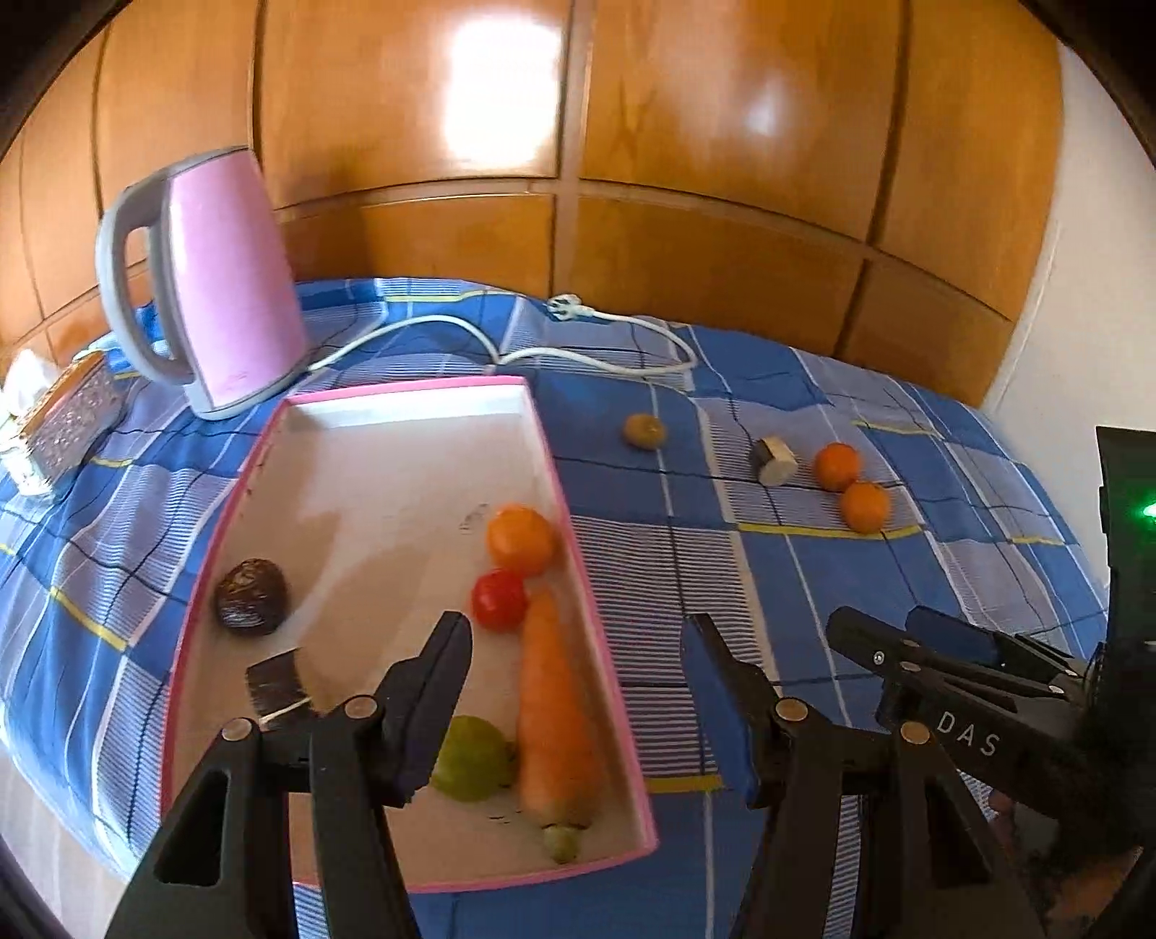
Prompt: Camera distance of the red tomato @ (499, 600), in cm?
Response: 18.1 cm.

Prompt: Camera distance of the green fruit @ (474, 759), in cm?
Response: 13.0 cm.

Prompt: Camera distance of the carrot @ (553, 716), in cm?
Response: 14.7 cm.

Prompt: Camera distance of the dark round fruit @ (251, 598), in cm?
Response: 16.4 cm.

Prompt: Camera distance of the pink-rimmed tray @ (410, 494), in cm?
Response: 25.4 cm.

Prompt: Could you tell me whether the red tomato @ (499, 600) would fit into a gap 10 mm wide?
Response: No.

